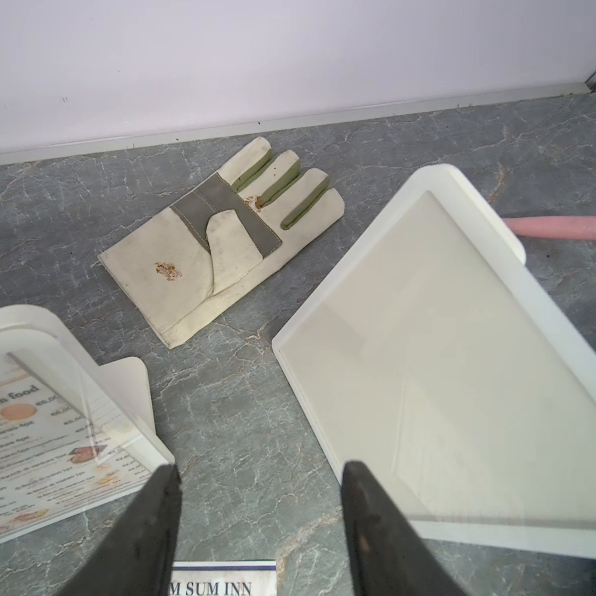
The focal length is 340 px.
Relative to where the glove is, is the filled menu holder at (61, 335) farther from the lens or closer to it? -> closer
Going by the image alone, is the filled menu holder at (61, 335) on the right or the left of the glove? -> left
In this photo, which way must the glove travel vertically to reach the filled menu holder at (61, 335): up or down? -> down
